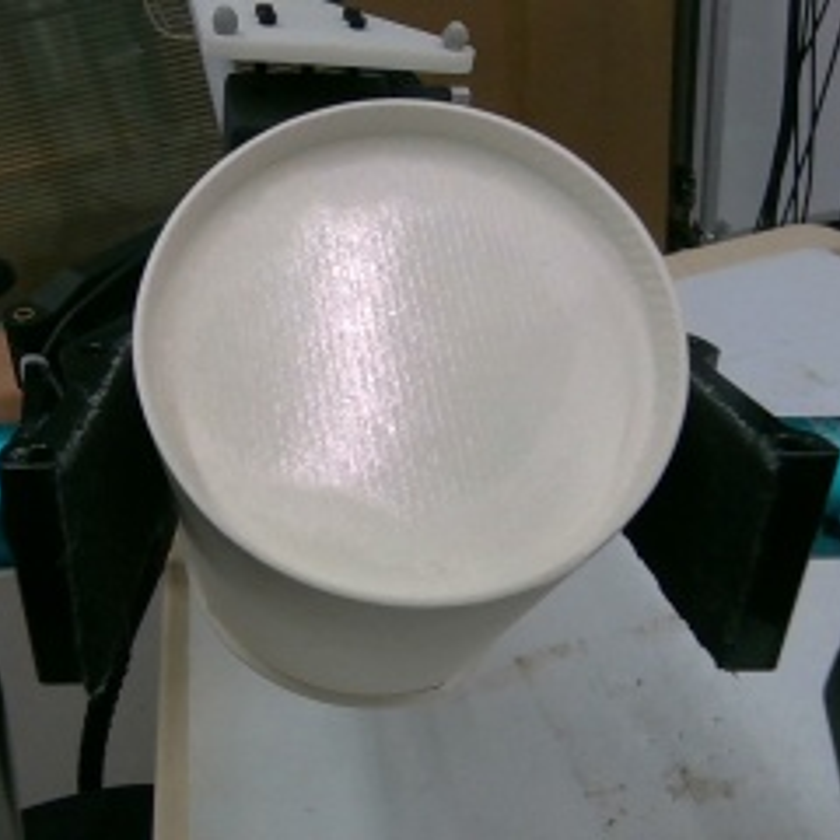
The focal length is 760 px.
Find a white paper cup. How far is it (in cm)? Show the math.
Location: (411, 348)
Opposite edges: (166, 461), (678, 313)
Span in pixels = sqrt((678 - 166)^2 + (461 - 313)^2) = 533 px
Real span: about 6.2 cm
Depth = focal length * real span / span in pixels = 760 * 6.2 / 533 = 8.8 cm
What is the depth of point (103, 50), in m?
2.074
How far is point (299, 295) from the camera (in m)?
0.093
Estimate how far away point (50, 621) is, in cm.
8.1
